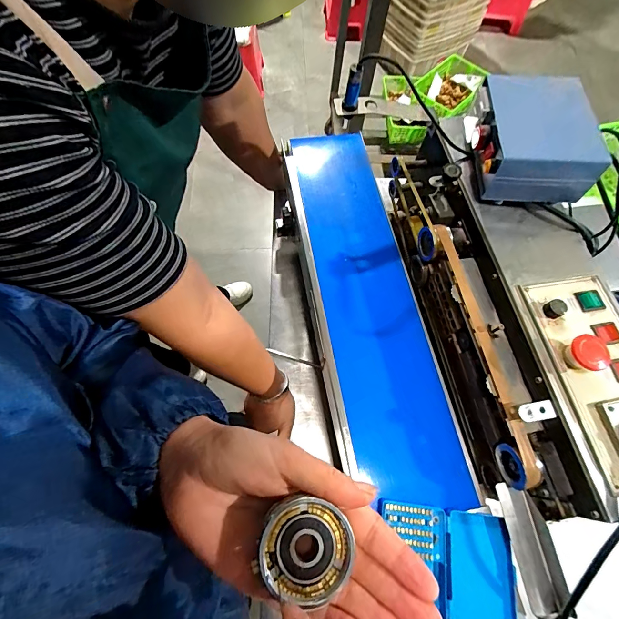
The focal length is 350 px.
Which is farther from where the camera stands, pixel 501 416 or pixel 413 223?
pixel 413 223

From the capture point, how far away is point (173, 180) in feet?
1.227

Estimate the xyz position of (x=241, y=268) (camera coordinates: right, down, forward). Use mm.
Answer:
(-295, -177, 1521)

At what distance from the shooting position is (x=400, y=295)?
50.0cm

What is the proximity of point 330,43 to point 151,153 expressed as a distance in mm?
1825

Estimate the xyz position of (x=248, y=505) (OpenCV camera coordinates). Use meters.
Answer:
(-0.034, 0.111, 0.196)

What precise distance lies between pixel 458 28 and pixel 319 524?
2.000 m

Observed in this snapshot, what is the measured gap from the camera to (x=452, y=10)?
1.423 meters

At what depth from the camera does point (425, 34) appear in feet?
4.905

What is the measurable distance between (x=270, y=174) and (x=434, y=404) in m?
0.525

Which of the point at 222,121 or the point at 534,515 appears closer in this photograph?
the point at 534,515

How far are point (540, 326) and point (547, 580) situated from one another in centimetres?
26.4

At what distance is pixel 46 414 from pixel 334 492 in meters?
0.161

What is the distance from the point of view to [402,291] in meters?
0.504

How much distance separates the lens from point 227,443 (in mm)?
194

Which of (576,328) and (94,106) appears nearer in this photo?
(94,106)

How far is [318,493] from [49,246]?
227 mm

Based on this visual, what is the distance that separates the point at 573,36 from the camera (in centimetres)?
185.0

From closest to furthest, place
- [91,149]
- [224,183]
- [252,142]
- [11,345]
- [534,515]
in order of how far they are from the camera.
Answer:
[11,345] → [91,149] → [534,515] → [252,142] → [224,183]

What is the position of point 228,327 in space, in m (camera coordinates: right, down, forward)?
(-0.093, 0.021, 0.400)

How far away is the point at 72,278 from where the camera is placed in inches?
10.24

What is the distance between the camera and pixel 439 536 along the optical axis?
37.3cm

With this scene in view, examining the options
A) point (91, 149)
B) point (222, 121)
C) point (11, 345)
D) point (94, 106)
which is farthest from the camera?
point (222, 121)
